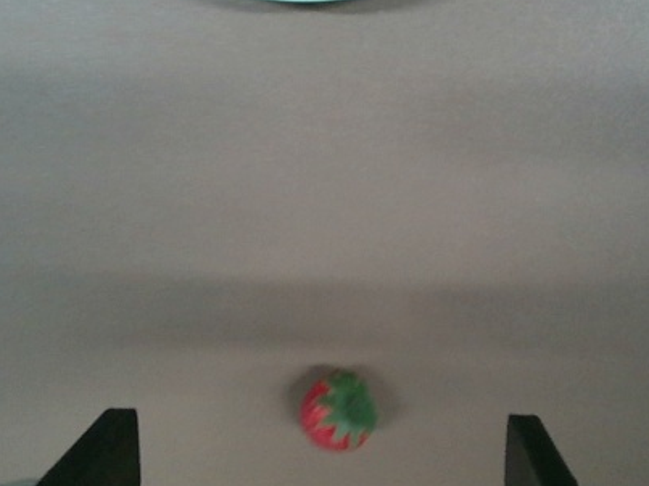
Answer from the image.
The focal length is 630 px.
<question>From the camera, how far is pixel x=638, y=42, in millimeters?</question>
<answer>226mm</answer>
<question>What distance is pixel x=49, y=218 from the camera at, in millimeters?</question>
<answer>266mm</answer>
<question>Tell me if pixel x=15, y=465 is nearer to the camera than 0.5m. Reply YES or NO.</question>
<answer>YES</answer>
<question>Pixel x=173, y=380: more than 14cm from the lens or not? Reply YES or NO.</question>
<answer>YES</answer>
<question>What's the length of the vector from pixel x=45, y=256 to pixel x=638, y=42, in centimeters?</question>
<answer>25.5cm</answer>
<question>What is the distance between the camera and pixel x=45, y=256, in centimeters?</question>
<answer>27.2cm</answer>
